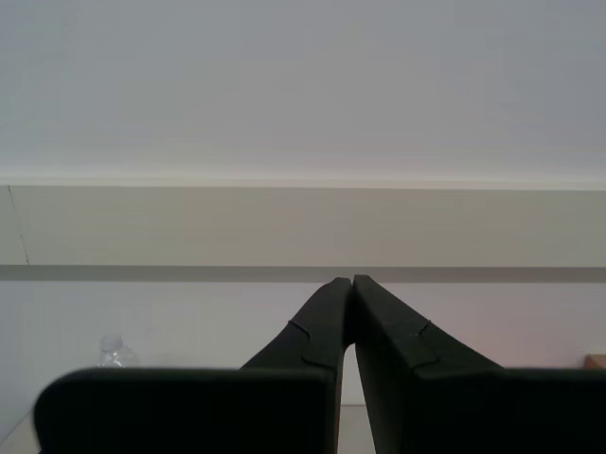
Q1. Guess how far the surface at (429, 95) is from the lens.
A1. The camera sees the surface at (429, 95) at a depth of 42.3 centimeters.

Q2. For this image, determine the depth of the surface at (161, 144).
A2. Along the camera's viewing axis, the surface at (161, 144) is 43.8 centimeters out.

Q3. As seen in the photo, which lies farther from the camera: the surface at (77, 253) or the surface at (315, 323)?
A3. Looking at the surface at (77, 253) and the surface at (315, 323), the one further back is the surface at (77, 253).

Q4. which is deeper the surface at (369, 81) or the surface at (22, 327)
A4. Of the surface at (369, 81) and the surface at (22, 327), the more remote from the camera is the surface at (22, 327).

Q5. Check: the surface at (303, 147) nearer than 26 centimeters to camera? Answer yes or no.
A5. No.

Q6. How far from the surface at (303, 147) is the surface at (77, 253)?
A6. The actual distance between the surface at (77, 253) and the surface at (303, 147) is close to 31.8 centimeters.

